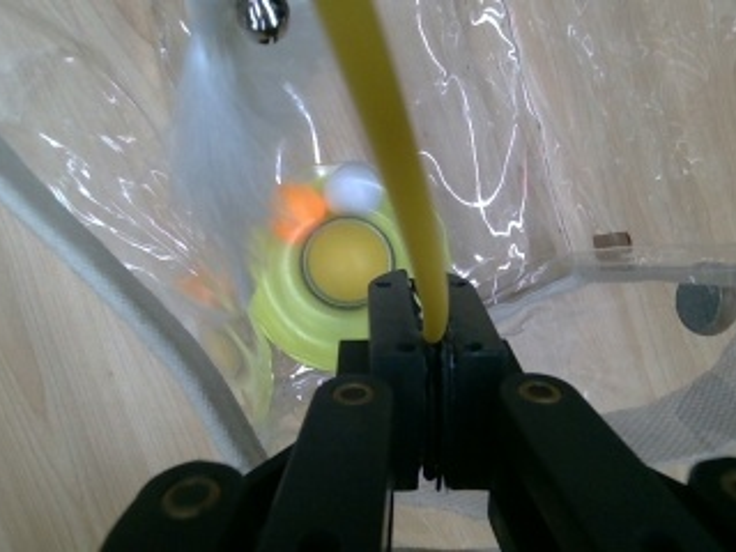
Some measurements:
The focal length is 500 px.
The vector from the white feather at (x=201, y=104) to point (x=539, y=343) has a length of 0.241 m.
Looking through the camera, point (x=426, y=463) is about 0.085 m away.
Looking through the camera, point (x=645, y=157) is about 0.312 m away.
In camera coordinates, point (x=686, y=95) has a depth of 0.315 m.
